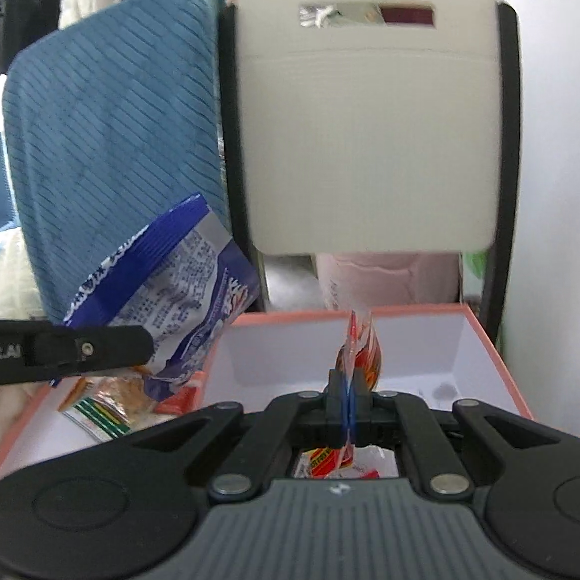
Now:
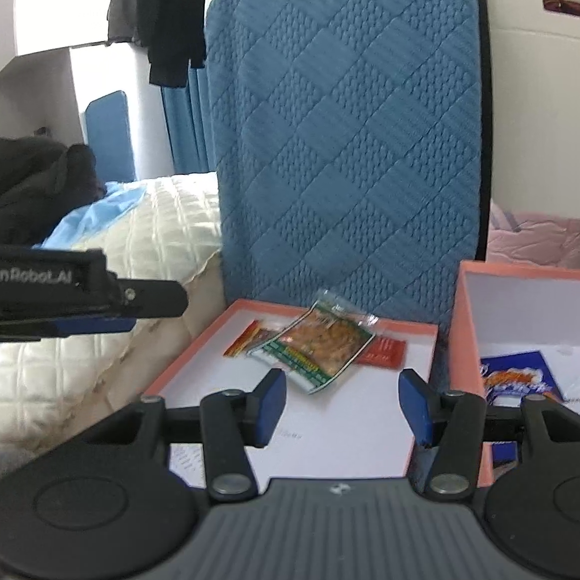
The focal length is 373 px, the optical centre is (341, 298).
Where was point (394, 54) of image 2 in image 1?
[135, 118]
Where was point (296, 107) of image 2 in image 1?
[67, 183]
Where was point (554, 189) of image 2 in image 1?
[323, 224]
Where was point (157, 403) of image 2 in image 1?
on the gripper
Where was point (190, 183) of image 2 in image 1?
hidden
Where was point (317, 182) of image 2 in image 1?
[95, 251]
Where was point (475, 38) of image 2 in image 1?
[210, 82]
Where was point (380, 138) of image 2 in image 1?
[134, 204]
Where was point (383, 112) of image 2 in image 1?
[132, 179]
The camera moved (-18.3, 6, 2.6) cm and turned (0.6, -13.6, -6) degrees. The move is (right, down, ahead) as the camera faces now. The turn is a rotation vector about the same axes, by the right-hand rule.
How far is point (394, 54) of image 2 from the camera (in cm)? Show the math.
Match in image 1: (135, 118)
Lens distortion: too large to triangulate
Estimated depth ≈ 35.1 cm
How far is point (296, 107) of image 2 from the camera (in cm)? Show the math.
Match in image 1: (67, 183)
Lens distortion: too large to triangulate
Estimated depth ≈ 40.9 cm
